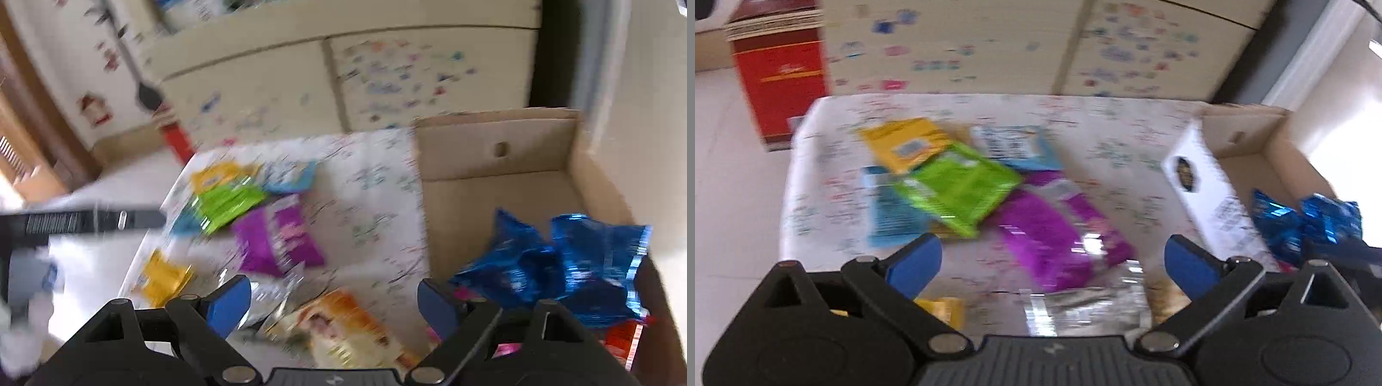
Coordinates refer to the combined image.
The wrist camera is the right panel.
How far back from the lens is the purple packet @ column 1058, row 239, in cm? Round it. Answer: approx. 26 cm
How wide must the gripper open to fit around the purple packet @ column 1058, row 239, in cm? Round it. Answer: approx. 9 cm
